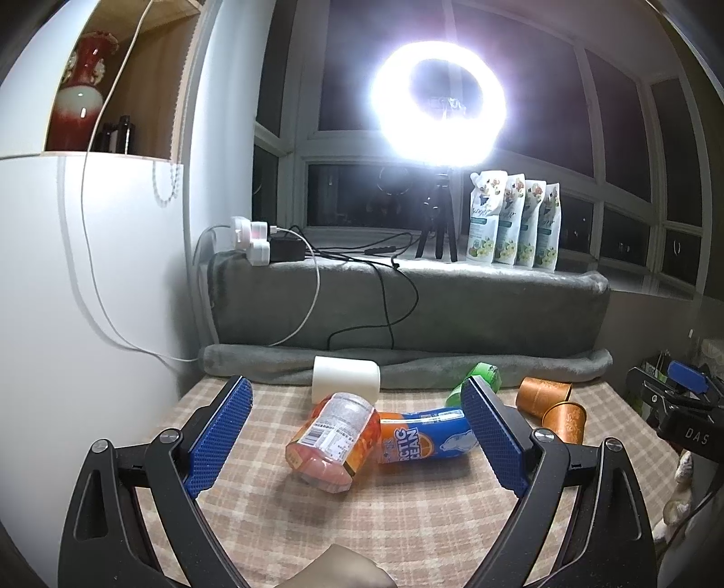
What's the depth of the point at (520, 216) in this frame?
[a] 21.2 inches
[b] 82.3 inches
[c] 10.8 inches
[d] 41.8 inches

[a] 21.2 inches

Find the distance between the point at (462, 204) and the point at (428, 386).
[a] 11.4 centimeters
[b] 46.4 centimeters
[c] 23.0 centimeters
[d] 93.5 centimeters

[d] 93.5 centimeters

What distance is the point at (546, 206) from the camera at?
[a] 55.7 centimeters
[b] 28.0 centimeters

[a] 55.7 centimeters

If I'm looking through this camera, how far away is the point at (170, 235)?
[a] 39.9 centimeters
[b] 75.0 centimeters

[a] 39.9 centimeters

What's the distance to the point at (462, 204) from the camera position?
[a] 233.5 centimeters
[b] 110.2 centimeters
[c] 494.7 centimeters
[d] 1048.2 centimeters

[b] 110.2 centimeters

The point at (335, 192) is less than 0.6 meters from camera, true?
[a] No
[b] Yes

[a] No

